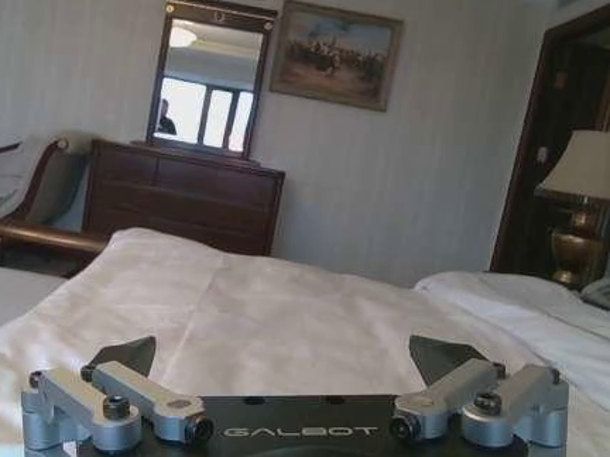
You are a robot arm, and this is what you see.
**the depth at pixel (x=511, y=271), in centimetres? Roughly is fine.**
Maybe 391 cm.

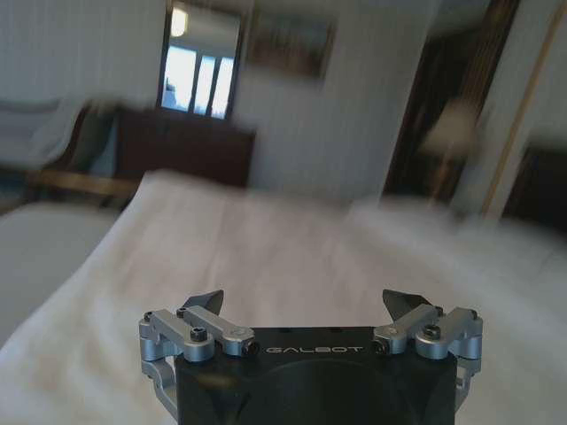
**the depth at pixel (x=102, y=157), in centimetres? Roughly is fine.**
Maybe 332 cm.

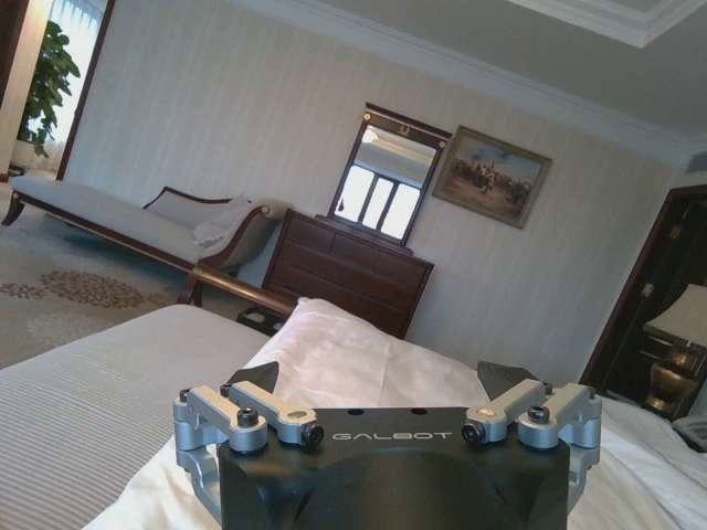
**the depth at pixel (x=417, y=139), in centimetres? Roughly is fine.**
Maybe 356 cm.

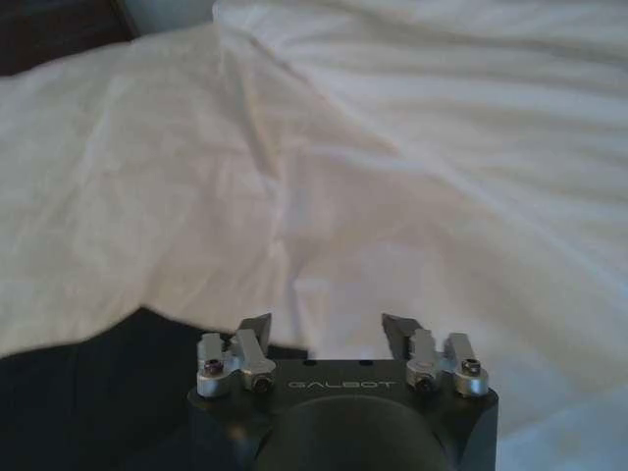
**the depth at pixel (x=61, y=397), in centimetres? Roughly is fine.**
Maybe 32 cm.

